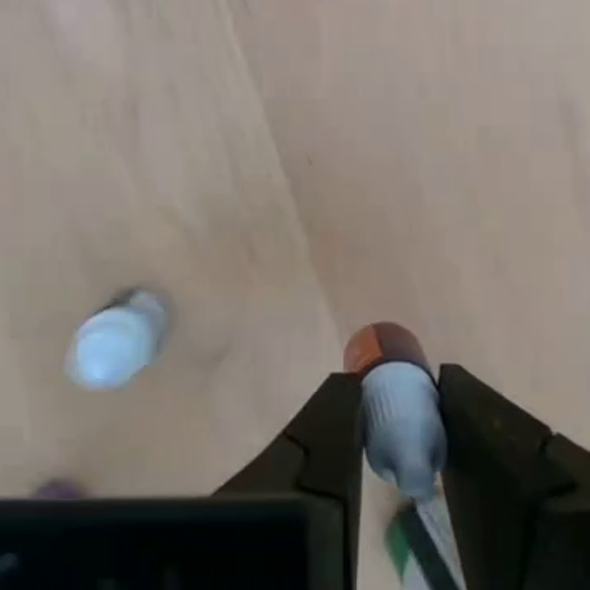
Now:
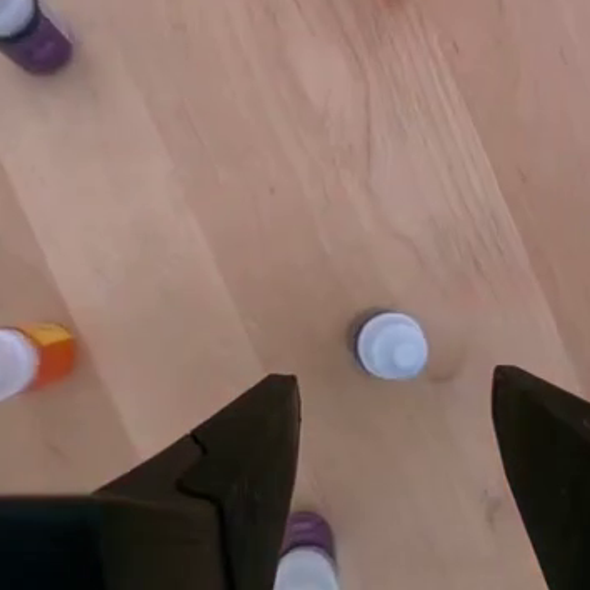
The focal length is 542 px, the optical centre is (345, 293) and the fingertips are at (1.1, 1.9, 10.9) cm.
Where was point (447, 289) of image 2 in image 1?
[215, 266]
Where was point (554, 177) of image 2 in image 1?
[343, 163]
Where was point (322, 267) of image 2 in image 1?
[80, 238]
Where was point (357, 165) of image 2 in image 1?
[123, 130]
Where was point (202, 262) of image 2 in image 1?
out of view
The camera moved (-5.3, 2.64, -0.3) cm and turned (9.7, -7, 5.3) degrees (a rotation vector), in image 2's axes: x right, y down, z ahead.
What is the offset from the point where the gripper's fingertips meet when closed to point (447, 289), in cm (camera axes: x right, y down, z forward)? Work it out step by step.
Match in image 1: (215, 266)
Lens distortion: small
With the camera's turn undone = (215, 266) rotated by (-9.7, 7, -5.3) degrees = (285, 367)
Parallax in x = 285 − 447 = -162 px
Pixels from centre = 285 − 345 = -60 px
Depth = (focal length × move right − pixels from centre × move ahead) / parallax = (542 × (-5.3) − (-60) × (-0.3)) / (-162) = (-2872.6 − 18) / (-162) = -2890.6 / (-162) = 17.8 cm
Right of the camera = (x − centre x) × depth / focal length = (447 − 345) × 17.8 / 542 = 3.3 cm
Down from the camera = (y − centre y) × depth / focal length = (289 − 293) × 17.8 / 542 = -0.1 cm
Offset = (right, down, depth) − fingertips = (3.3, -0.1, 17.8) − (1.1, 1.9, 10.9) = (2.2, -2.0, 6.9) cm
Between the fingers? no
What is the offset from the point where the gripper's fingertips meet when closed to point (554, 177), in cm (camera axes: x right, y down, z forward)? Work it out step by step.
Match in image 1: (343, 163)
Lens distortion: small
With the camera's turn undone = (343, 163) rotated by (-9.7, 7, -5.3) degrees = (401, 254)
Parallax in x = 401 − 554 = -153 px
Pixels from centre = 401 − 345 = 56 px
Depth = (focal length × move right − pixels from centre × move ahead) / parallax = (542 × (-5.3) − 56 × (-0.3)) / (-153) = (-2872.6 − (-16.8)) / (-153) = -2855.8 / (-153) = 18.7 cm
Right of the camera = (x − centre x) × depth / focal length = (554 − 345) × 18.7 / 542 = 7.2 cm
Down from the camera = (y − centre y) × depth / focal length = (177 − 293) × 18.7 / 542 = -4.0 cm
Offset = (right, down, depth) − fingertips = (7.2, -4.0, 18.7) − (1.1, 1.9, 10.9) = (6.1, -5.9, 7.8) cm
Between the fingers? no
